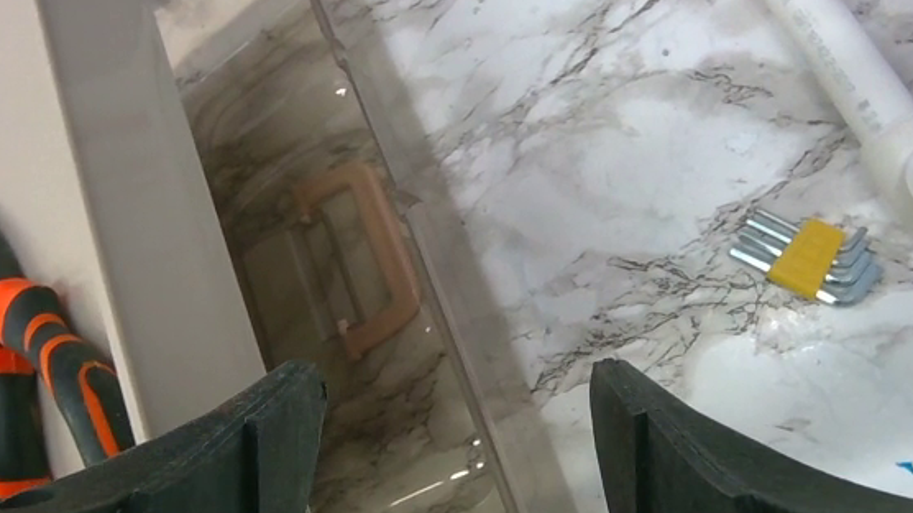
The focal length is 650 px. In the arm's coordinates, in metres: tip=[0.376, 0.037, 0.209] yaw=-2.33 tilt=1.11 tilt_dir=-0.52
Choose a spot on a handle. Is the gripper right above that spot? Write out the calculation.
Handle: at (20, 311)
Going straight down, the gripper lands at: (637, 394)
Offset right in the image ≈ -0.142 m
Offset up in the image ≈ 0.023 m
Image right, in the arm's axes = (cos(yaw), sin(yaw)) = (cos(-2.33), sin(-2.33)) = (-0.688, -0.725)
Image up, in the arm's axes = (-sin(yaw), cos(yaw)) = (0.725, -0.688)
Move = offset right × image right + offset up × image up = -0.142 × (-0.688, -0.725) + 0.023 × (0.725, -0.688) = (0.114, 0.087) m
New position = tip + move = (0.376, 0.037) + (0.114, 0.087) = (0.490, 0.124) m
Distance to move = √(0.114² + 0.087²) = 0.143 m
Lined up (within 0.02 m)? 0.143 ≥ 0.02, so no
